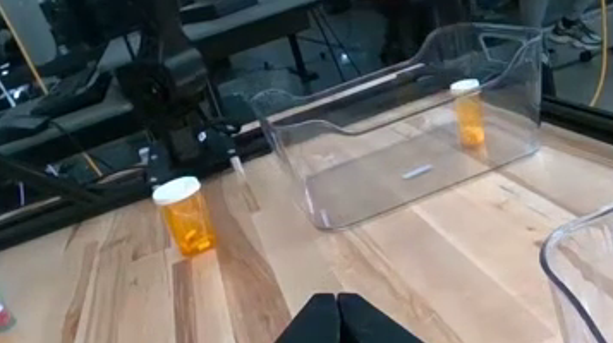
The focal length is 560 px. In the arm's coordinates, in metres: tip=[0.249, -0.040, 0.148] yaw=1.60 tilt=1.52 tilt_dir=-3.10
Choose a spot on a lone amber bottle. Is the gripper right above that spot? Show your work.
Lone amber bottle: pixel (184, 216)
Going straight down, the gripper lands: below the picture
Offset right in the picture ~ -0.144 m
Offset up in the picture ~ 0.381 m
Picture right, in the arm's axes = (cos(yaw), sin(yaw)) = (cos(1.60), sin(1.60)) = (-0.029, 1.000)
Picture up, in the arm's axes = (-sin(yaw), cos(yaw)) = (-1.000, -0.029)
Move = offset right * picture right + offset up * picture up = -0.144 * (-0.029, 1.000) + 0.381 * (-1.000, -0.029) = (-0.377, -0.155) m
Goal = tip + move = (0.249, -0.040) + (-0.377, -0.155) = (-0.128, -0.195) m
Length of the move = sqrt((-0.377)**2 + (-0.155)**2) = 0.408 m
Lined up (within 0.02 m)? 0.408 >= 0.02, so no
